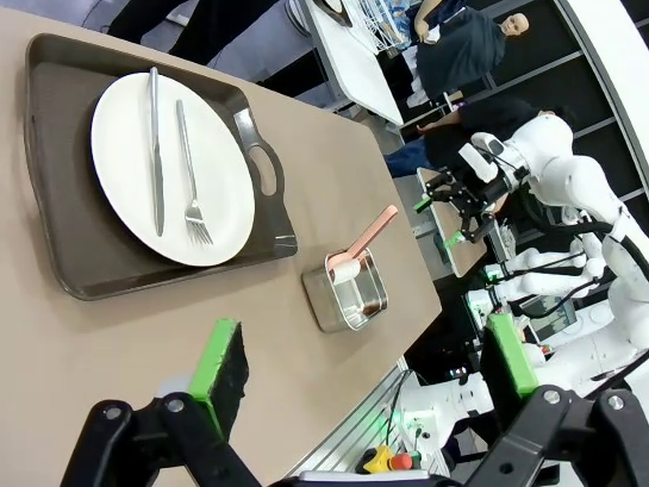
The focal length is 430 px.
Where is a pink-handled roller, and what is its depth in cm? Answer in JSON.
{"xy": [389, 212], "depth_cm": 66.7}
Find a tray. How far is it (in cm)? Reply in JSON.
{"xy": [101, 261], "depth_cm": 36.1}
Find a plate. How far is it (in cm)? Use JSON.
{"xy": [119, 135], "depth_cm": 42.1}
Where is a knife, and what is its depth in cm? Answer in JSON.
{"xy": [154, 73], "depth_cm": 48.2}
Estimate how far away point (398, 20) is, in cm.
194.8
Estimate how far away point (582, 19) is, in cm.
361.6
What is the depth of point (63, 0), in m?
1.27
